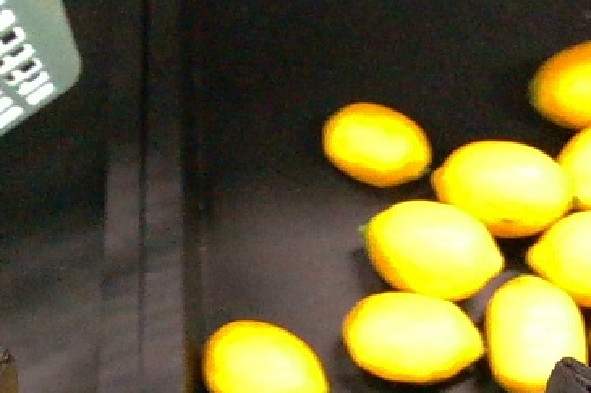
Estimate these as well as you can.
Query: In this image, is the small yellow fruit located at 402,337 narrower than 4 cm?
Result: no
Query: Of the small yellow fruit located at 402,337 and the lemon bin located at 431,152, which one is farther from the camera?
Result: lemon bin
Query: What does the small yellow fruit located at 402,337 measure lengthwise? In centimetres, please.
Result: 8.5
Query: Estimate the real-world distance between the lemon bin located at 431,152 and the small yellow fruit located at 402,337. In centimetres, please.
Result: 16.6
